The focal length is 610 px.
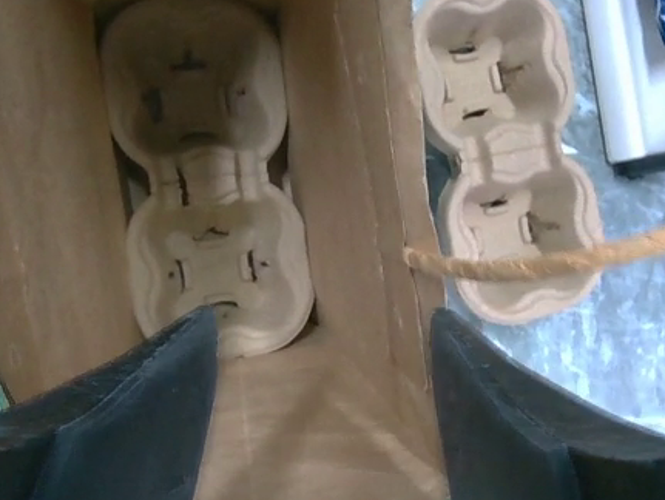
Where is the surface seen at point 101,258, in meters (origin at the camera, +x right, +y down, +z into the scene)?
(-0.114, 0.004, 0.300)

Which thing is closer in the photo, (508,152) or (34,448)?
(34,448)

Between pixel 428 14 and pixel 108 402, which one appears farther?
pixel 428 14

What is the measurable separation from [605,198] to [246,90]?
0.926 ft

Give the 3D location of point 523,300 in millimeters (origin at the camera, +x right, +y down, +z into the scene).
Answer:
(123, 32, 387)

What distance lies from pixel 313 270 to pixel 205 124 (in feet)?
0.366

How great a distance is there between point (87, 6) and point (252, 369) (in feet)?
0.717

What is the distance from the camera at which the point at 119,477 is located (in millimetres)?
84

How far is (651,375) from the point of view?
1.550 feet

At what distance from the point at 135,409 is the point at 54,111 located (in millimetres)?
209

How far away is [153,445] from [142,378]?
0.011m

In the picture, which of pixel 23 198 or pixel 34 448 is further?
pixel 23 198

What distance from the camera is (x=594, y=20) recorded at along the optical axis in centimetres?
43.7

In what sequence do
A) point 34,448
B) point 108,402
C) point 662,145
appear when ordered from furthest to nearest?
point 662,145 → point 108,402 → point 34,448

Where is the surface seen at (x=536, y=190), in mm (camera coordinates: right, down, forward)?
(141, -41, 417)

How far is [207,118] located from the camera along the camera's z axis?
0.373 metres

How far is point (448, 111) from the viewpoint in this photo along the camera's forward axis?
416mm

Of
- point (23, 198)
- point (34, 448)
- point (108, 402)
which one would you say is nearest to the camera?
point (34, 448)

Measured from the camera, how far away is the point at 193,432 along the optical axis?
0.118 m

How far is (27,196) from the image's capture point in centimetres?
21.3

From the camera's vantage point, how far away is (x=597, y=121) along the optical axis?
45.5 cm

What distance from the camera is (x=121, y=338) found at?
308 millimetres

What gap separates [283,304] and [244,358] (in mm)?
40
